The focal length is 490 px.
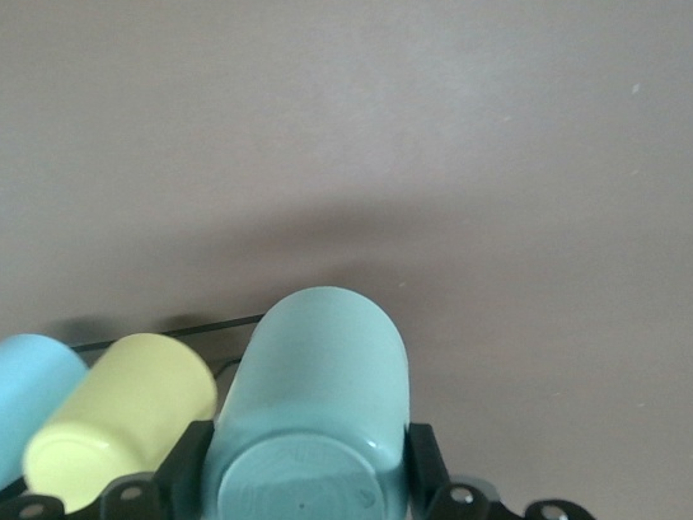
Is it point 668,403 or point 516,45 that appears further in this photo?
point 668,403

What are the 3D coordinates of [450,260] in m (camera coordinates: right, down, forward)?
(0.076, 0.000, 0.361)

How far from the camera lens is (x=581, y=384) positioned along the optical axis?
38.0cm

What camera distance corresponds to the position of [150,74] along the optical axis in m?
0.337

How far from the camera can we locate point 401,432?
0.458 ft

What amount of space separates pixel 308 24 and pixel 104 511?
1.011 ft

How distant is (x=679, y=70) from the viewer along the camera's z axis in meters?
0.330

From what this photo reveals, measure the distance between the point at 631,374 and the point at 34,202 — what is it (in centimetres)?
46.8

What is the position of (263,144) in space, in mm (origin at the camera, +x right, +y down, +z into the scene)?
(-58, -81, 346)

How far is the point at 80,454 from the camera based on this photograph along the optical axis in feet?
0.725

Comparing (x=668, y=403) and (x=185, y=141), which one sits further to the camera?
(x=668, y=403)

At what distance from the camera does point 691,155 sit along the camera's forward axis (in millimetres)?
342

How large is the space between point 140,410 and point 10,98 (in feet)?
0.819

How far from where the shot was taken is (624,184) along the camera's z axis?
34.7 cm

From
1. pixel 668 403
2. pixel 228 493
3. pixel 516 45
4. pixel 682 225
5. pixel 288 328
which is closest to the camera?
pixel 228 493

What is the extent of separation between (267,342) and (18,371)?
7.10 inches

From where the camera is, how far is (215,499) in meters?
0.129

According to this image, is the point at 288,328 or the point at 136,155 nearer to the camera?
the point at 288,328

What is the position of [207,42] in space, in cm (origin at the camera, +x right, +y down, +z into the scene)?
(-9.3, -14.6, 33.2)

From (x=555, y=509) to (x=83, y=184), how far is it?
1.181 feet

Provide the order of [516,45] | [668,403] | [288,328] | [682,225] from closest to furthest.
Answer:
1. [288,328]
2. [516,45]
3. [682,225]
4. [668,403]

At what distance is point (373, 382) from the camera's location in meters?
0.148

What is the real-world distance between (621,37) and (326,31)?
19.6 centimetres
